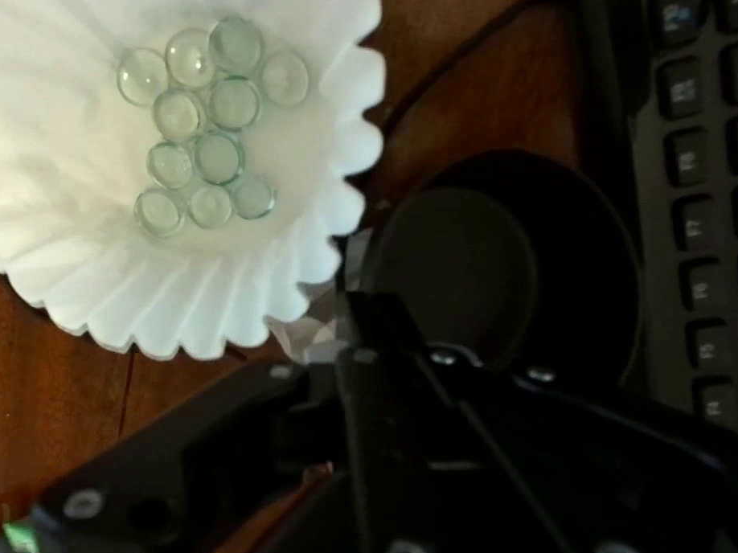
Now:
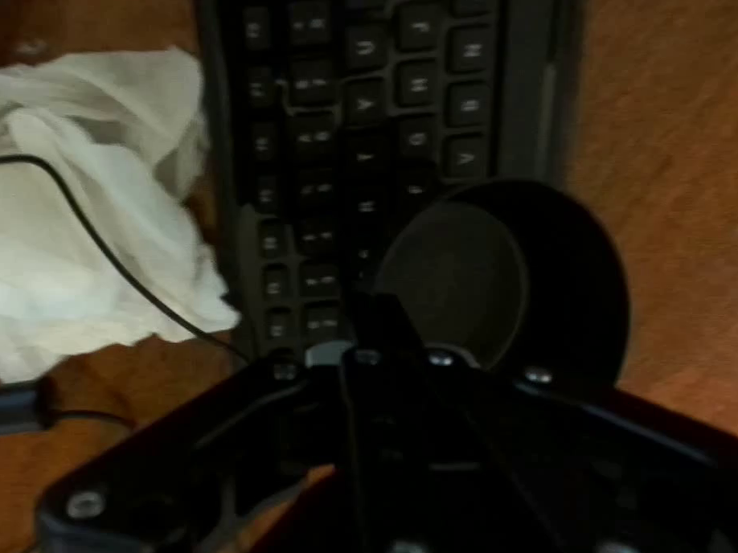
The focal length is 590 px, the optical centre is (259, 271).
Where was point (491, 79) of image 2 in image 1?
out of view
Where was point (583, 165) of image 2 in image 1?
out of view
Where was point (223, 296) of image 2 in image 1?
hidden
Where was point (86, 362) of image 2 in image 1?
hidden
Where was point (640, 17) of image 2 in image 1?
out of view
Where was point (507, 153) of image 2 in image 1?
out of view
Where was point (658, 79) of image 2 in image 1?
out of view
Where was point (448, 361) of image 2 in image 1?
on the gripper
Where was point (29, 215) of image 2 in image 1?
hidden
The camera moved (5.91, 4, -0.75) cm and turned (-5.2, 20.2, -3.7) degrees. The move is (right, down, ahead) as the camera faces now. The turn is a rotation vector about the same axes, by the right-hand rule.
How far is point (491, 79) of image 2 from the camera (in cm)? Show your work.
Match in image 1: out of view, so can't triangulate
Depth by eye ≈ 21.2 cm
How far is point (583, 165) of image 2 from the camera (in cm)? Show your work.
Match in image 1: out of view, so can't triangulate
Depth by eye ≈ 24.3 cm
